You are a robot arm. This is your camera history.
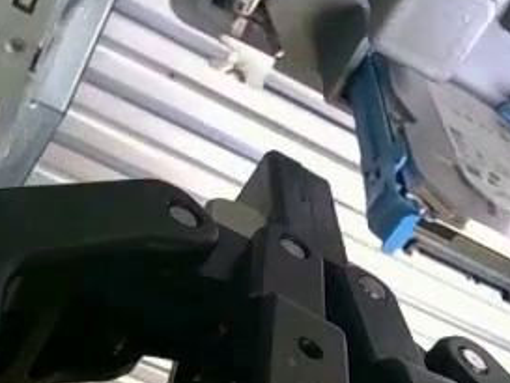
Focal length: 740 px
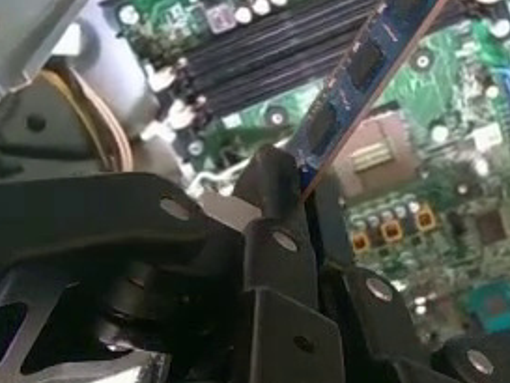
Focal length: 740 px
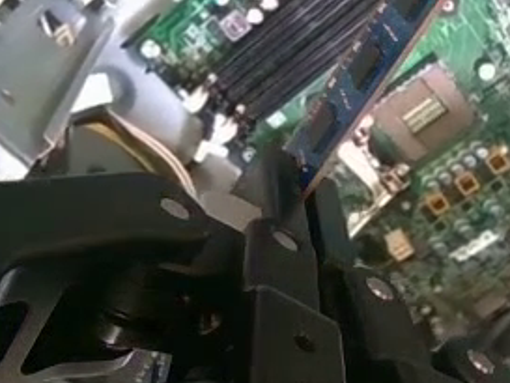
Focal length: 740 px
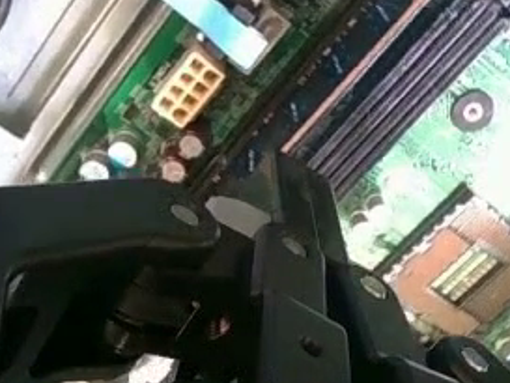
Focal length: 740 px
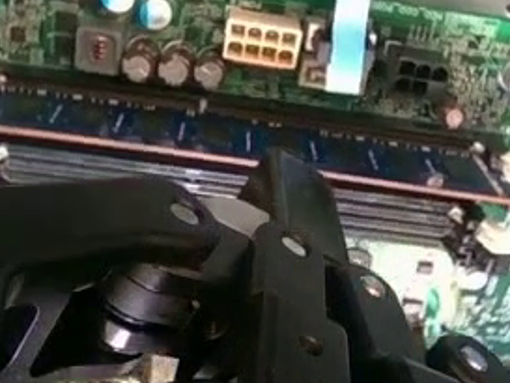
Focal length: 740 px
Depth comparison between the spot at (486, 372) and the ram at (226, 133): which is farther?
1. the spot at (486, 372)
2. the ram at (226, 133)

2

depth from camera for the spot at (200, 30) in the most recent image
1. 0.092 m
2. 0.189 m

2

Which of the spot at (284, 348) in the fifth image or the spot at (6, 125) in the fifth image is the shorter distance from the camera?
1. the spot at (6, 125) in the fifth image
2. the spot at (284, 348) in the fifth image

2

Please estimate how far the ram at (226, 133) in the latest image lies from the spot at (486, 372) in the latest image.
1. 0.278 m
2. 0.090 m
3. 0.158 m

2

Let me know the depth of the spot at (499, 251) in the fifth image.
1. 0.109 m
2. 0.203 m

2

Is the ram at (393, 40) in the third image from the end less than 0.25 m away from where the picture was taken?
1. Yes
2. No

1

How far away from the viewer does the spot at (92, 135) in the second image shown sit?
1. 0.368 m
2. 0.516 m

1

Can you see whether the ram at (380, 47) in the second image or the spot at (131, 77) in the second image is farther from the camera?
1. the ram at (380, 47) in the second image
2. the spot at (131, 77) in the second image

2

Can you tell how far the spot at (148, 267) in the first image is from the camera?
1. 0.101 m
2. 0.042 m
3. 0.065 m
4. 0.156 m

1

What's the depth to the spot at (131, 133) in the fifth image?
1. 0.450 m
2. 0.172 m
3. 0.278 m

2

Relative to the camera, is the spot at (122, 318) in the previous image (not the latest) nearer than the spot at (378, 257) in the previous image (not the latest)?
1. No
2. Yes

2

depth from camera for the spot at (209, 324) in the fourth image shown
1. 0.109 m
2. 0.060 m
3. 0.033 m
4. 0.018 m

1

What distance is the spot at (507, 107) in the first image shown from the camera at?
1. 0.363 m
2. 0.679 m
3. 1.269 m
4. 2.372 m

1

